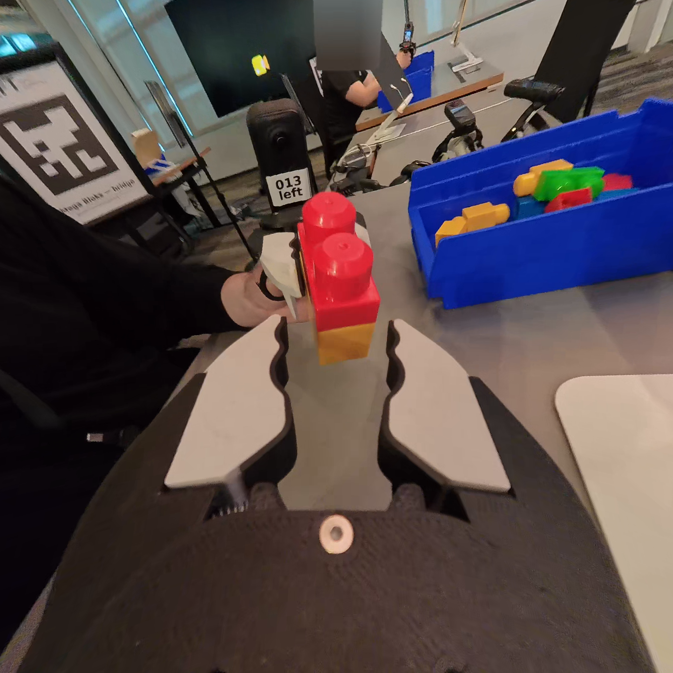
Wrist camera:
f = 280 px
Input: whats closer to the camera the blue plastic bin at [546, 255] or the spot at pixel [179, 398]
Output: The spot at pixel [179, 398].
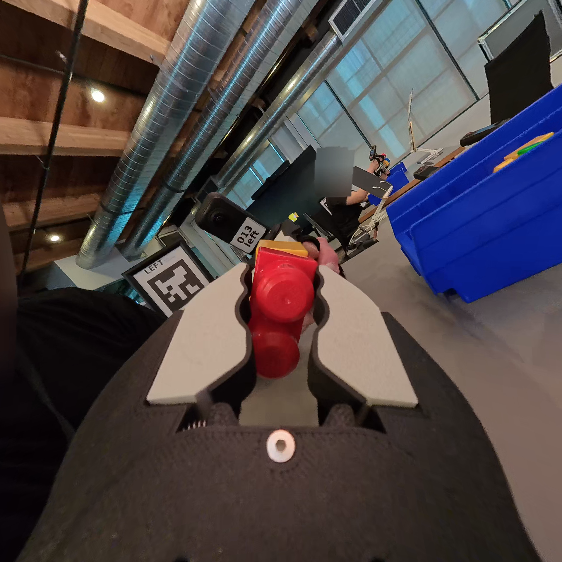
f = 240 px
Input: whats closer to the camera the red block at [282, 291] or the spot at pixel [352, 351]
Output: The spot at pixel [352, 351].
